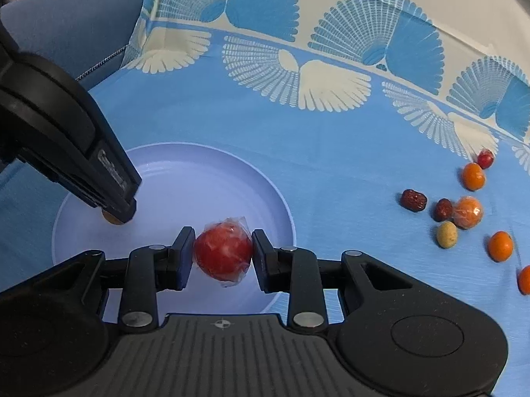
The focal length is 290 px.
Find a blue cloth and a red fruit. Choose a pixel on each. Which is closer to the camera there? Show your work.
Blue cloth: at (341, 170), depth: about 31.9 cm
Red fruit: at (222, 250), depth: about 12.5 cm
Depths: 12.5 < 31.9
Closer: red fruit
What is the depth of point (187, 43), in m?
0.504
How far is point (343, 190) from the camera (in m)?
0.298
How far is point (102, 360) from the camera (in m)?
0.042
